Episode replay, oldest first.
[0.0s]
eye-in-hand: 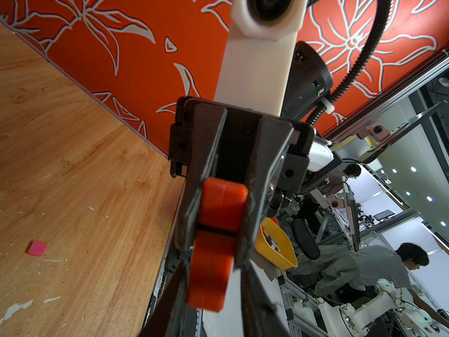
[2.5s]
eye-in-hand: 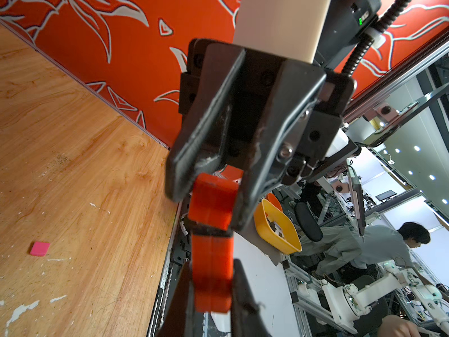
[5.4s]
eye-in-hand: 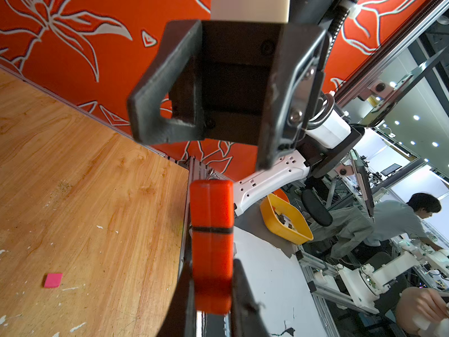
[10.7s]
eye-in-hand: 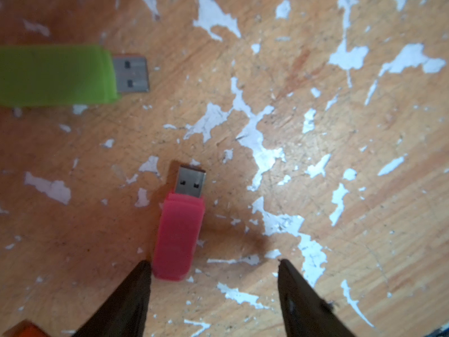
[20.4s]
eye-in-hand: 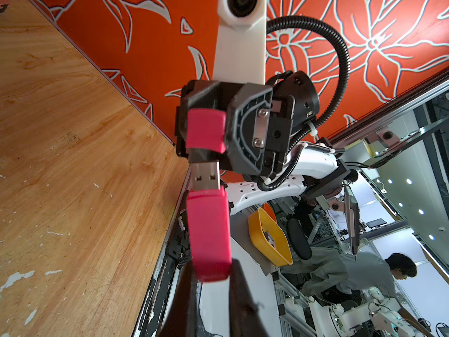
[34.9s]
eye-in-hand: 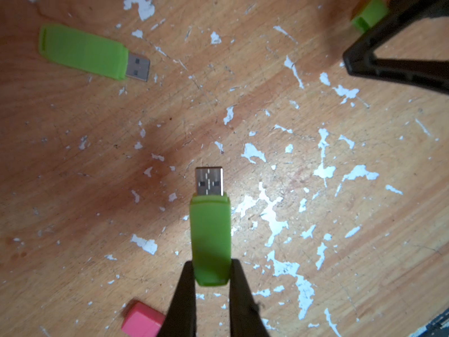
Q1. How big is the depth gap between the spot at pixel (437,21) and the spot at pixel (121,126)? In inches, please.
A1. 1.2

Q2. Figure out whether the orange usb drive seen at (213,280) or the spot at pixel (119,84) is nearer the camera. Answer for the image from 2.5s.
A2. orange usb drive seen at (213,280)

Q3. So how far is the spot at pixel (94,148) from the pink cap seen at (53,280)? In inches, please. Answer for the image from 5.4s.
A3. 11.7

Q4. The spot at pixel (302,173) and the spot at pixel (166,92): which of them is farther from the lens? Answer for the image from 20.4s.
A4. spot at pixel (166,92)

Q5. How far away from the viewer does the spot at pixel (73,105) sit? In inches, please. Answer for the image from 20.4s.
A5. 15.6

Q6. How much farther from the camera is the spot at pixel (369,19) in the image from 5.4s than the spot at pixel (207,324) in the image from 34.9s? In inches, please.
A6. 14.9

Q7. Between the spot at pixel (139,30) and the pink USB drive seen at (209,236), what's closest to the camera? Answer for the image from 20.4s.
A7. pink USB drive seen at (209,236)

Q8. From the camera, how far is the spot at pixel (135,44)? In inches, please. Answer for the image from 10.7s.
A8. 2.7

